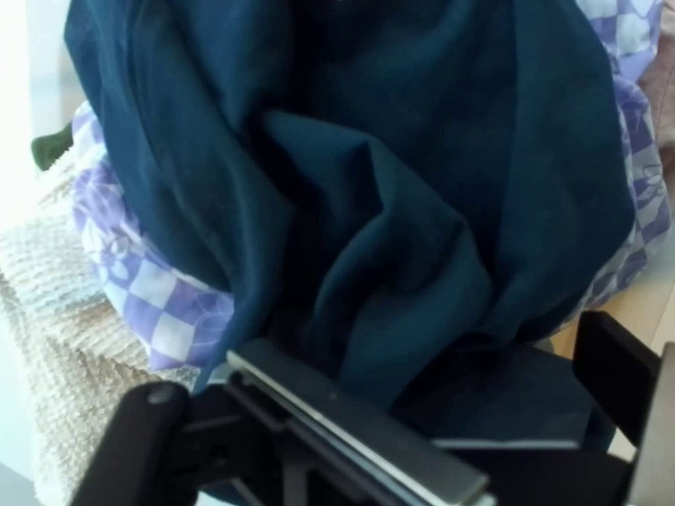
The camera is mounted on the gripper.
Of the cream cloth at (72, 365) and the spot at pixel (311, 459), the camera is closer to the spot at pixel (311, 459).
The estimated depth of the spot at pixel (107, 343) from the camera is 9 inches.
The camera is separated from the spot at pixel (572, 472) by 3 inches.
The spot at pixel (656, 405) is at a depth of 4 inches.
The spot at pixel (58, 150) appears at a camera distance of 11 inches.
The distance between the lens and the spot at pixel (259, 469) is 4 inches.
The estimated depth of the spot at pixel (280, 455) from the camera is 4 inches.
